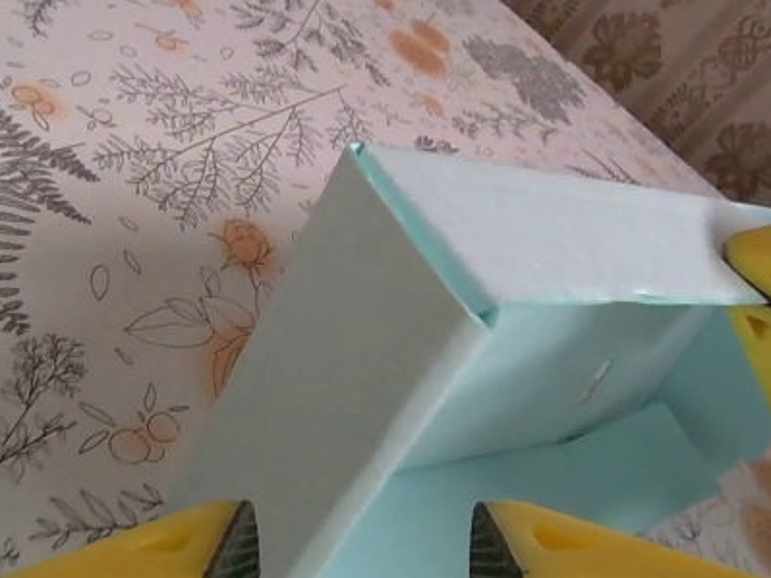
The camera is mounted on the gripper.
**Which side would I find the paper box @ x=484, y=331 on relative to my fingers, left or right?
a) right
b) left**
a)

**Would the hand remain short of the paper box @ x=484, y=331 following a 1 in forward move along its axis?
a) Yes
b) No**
b)

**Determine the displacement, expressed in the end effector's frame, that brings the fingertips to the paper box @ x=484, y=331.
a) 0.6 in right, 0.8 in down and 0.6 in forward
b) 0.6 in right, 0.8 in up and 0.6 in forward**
b)

